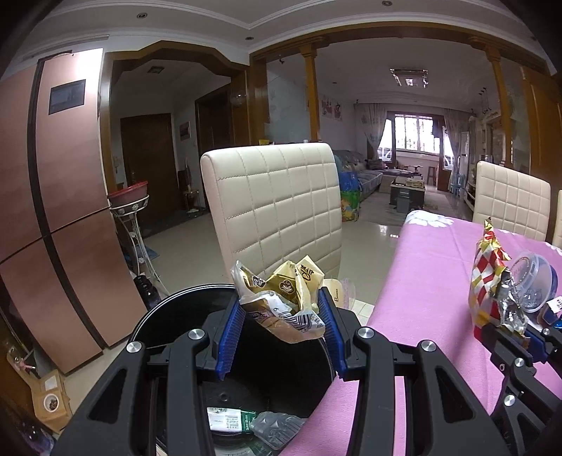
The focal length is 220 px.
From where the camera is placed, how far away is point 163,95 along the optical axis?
2945 mm

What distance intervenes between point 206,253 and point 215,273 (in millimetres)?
451

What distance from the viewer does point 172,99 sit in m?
3.116

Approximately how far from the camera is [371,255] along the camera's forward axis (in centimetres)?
190.5

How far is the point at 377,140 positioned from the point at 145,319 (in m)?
6.031

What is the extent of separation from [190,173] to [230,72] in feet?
6.652

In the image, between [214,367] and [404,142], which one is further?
[404,142]

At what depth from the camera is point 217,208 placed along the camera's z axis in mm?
357

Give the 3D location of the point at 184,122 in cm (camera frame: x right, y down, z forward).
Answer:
(-171.6, -207.3, 316.5)

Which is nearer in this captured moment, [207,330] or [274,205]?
[207,330]

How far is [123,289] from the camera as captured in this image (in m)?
0.991

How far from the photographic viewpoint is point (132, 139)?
110.82 inches

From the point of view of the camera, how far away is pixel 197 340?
71 millimetres

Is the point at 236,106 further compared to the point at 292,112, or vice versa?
the point at 292,112

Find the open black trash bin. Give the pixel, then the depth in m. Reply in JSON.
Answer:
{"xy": [169, 302], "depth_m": 0.212}

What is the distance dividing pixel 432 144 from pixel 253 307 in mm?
5999

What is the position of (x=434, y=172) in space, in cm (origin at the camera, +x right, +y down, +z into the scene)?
(389.9, -167.8, 429.9)

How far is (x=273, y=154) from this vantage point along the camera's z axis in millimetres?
445
